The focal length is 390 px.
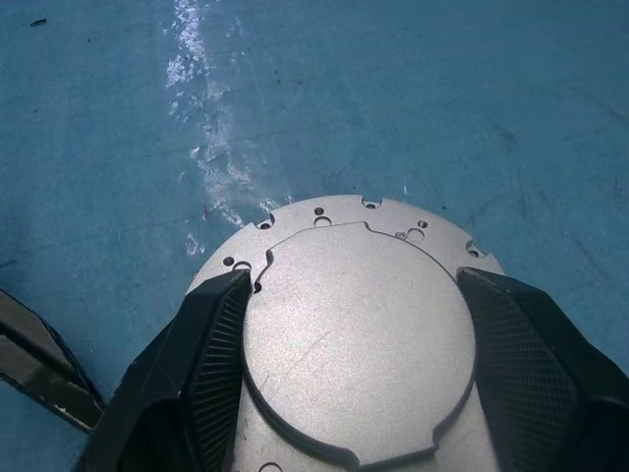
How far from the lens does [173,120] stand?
18.3 cm

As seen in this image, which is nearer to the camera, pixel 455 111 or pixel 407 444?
pixel 407 444

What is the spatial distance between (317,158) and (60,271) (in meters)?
0.11

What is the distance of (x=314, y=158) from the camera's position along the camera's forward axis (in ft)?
0.57

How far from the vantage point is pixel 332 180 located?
16.8 centimetres

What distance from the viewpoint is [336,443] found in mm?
77

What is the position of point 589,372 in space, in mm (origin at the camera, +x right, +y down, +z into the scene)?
(46, 22, 62)

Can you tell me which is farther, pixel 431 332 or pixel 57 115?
pixel 57 115

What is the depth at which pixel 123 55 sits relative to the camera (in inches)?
8.11

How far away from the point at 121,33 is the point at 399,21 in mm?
158

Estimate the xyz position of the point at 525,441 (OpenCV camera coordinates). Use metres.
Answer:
(0.041, 0.038, 0.072)

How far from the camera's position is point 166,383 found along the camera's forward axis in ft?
0.20

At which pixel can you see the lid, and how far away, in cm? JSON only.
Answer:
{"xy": [360, 330], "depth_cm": 9.1}

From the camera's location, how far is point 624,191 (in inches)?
6.68

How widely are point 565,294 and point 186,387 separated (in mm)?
143

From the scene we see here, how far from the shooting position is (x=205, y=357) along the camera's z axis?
69mm

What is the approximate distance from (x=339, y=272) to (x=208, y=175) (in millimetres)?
90

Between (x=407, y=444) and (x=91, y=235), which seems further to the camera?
(x=91, y=235)
